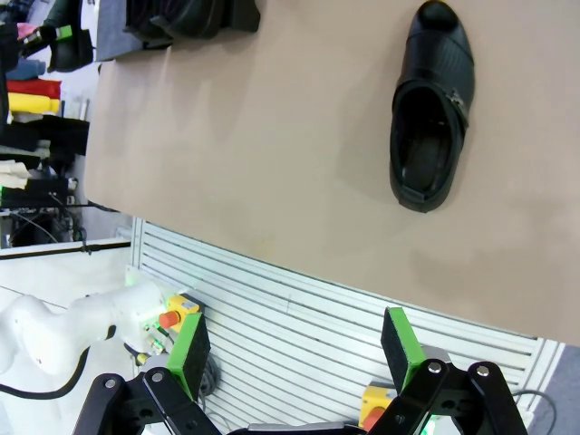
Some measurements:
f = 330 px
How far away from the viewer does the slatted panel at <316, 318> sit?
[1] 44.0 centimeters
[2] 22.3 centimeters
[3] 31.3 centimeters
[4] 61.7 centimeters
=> 4
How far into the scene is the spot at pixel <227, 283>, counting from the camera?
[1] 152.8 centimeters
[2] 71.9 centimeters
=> 2
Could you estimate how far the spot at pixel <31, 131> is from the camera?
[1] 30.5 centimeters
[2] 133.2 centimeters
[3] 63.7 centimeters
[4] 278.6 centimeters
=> 2
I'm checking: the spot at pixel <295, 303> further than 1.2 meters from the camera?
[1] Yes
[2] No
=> 2
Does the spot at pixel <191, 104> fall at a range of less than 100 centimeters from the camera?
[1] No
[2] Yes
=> 2
